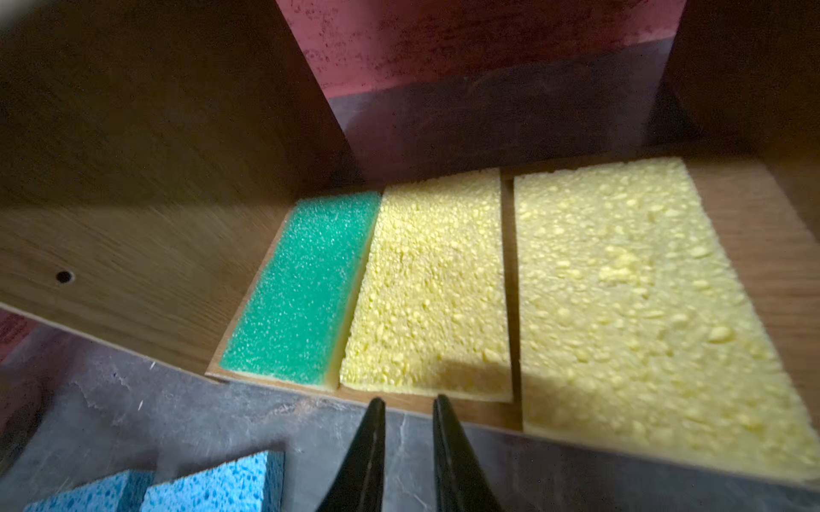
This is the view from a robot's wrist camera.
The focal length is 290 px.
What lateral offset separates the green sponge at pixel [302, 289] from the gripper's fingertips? 5.7 centimetres to the left
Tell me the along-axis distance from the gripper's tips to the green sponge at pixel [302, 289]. Approximately 7.8 centimetres
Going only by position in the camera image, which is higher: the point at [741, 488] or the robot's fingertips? The robot's fingertips
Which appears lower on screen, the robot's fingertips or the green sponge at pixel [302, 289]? The robot's fingertips
